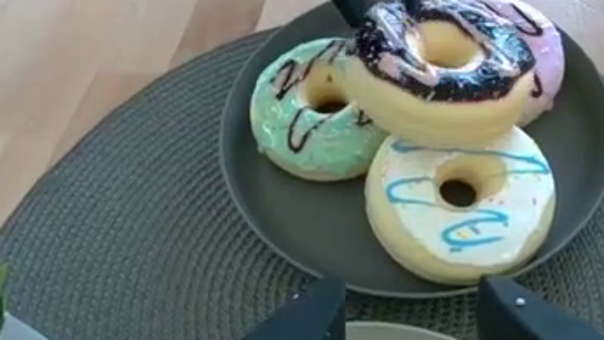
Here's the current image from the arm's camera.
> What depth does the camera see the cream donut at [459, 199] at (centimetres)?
The camera is 25.3 centimetres from the cream donut at [459, 199].
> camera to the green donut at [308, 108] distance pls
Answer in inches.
Close to 11.5 inches.
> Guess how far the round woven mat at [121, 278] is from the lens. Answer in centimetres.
I'd estimate 28.5 centimetres.
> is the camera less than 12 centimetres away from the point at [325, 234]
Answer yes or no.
no
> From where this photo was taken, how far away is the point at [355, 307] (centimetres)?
I'd say 25.3 centimetres.
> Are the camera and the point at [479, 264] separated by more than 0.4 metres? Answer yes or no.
no
